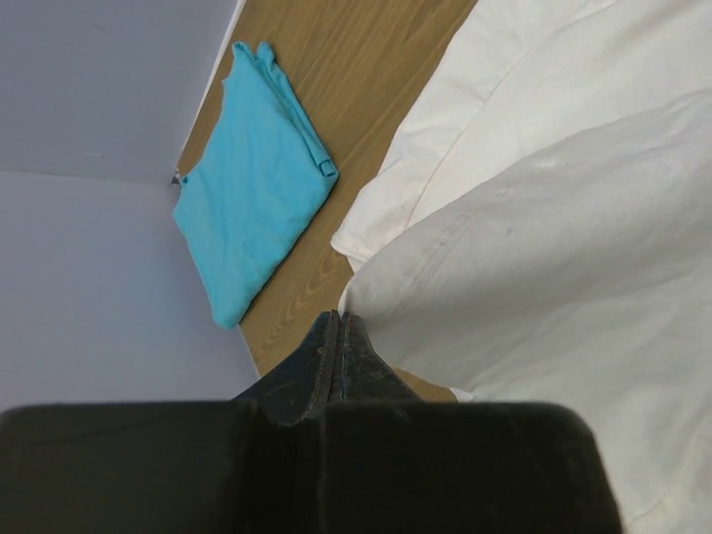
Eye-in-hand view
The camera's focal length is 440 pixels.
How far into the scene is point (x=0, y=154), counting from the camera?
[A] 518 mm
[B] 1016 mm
[A] 518 mm
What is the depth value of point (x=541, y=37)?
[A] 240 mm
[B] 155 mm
[A] 240 mm
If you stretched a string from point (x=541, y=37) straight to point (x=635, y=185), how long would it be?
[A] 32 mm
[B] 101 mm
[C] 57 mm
[B] 101 mm
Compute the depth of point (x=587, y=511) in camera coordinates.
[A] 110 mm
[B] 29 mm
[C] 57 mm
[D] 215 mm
[B] 29 mm
